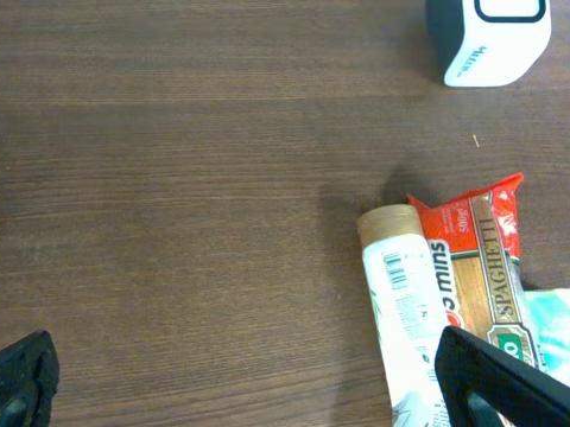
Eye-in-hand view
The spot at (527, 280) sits 35.4 centimetres from the camera.
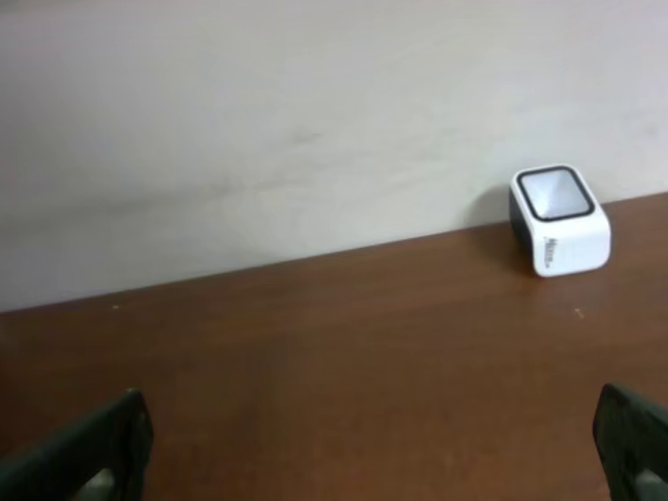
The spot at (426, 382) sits 43.5 centimetres from the camera.
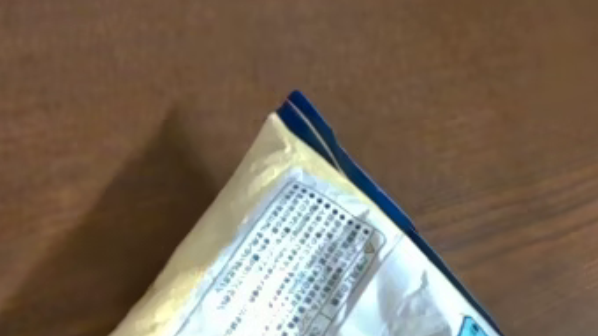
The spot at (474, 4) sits 32.0 centimetres from the camera.
